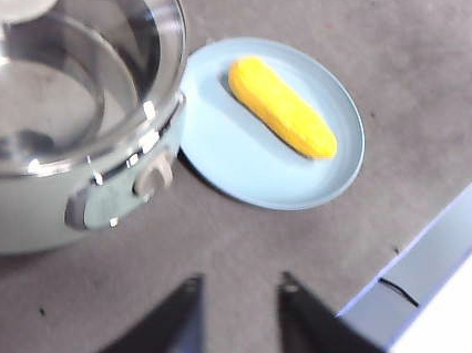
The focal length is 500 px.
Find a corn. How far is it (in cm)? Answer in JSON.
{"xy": [256, 84], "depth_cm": 49.5}
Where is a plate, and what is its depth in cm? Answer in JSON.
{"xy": [228, 145], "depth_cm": 48.1}
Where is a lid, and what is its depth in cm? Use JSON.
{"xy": [31, 59], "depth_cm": 41.5}
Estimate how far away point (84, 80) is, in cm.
43.3
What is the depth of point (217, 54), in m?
0.521
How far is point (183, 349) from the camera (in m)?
0.103
